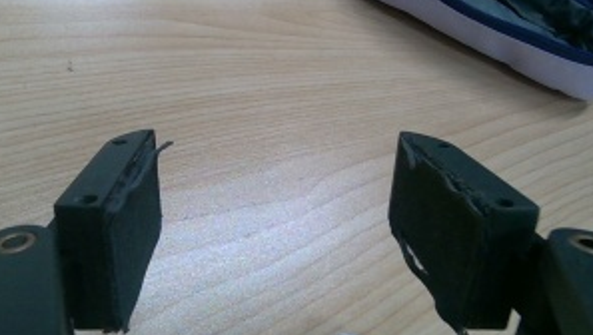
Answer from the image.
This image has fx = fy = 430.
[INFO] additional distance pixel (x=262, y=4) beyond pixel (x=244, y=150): 2.6 inches.
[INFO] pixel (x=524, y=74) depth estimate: 12.6 inches.
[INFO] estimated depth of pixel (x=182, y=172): 6.7 inches.
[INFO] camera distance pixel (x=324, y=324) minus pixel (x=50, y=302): 4.1 inches.
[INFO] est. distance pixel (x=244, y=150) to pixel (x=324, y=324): 3.1 inches.
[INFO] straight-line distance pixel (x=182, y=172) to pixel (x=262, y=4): 5.2 inches.
